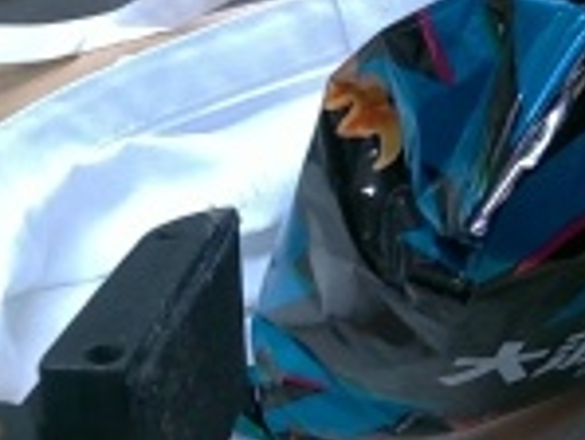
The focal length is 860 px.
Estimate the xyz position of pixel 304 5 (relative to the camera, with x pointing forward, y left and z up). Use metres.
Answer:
(0.335, -0.006, 0.084)

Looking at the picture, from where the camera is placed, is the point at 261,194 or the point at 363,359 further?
the point at 261,194

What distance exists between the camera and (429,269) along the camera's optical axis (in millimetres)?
159

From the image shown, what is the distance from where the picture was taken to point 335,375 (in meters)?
0.22

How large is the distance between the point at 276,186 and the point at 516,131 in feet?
0.66

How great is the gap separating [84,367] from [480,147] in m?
0.09

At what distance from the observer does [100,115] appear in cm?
32.0

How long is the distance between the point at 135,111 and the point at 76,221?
0.05 metres

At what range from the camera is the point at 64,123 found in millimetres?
312

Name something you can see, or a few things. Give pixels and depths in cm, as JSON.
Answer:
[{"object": "shiny blue foil snack bag", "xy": [583, 221], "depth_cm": 14.1}]

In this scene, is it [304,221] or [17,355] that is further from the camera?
[17,355]

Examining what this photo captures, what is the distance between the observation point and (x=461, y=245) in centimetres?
14.8

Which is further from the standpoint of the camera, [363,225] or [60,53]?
[60,53]

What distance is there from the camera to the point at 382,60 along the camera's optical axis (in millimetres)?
172

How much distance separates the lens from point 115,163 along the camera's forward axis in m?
0.32

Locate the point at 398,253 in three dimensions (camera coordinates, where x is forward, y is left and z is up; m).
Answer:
(0.168, -0.021, -0.007)

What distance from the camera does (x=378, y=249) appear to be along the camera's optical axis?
0.17m

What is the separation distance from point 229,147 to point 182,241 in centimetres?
24.3
